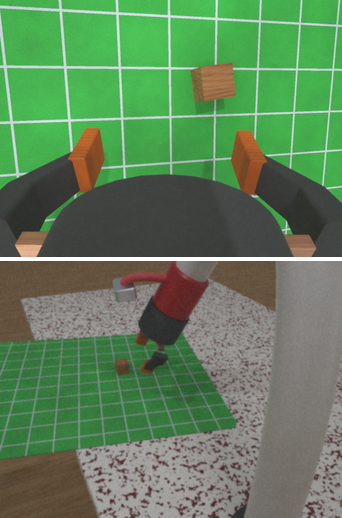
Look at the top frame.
> How far do the fingertips need to slide left or right to match up with the block (centimetres)? A rough figure will do.
right 3
> Would moving the gripper 2.3 cm in its pointing direction leave it still before the block?
yes
